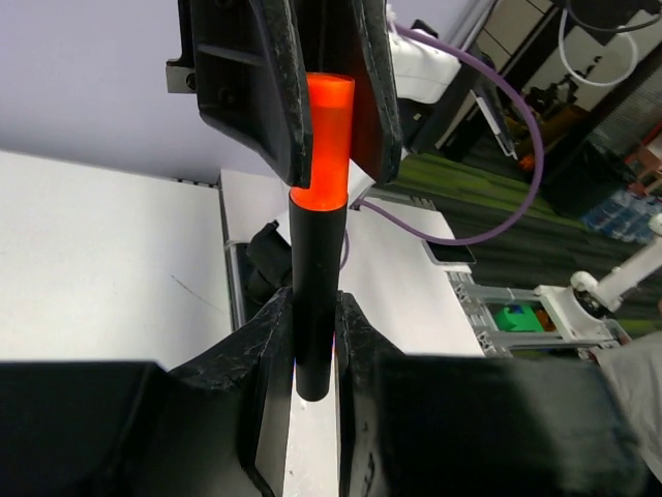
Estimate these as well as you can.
Query: Camera-wise, the point at (x=96, y=74) or the black barrel @ (x=316, y=259), which is closer?
Result: The black barrel @ (x=316, y=259).
Query: Which has the larger depth value, the point at (x=609, y=330) or the point at (x=245, y=56)?
Result: The farther one is the point at (x=609, y=330).
Query: Under 4in from the camera, the point at (x=329, y=307)? Answer yes or no.
Result: No
Query: Does the camera see the point at (x=485, y=281) from a shorter distance than the point at (x=517, y=54)? Answer yes or no.
Result: Yes
Query: Depth of the point at (x=175, y=134) from the viewer?
Result: Close to 28.4in.
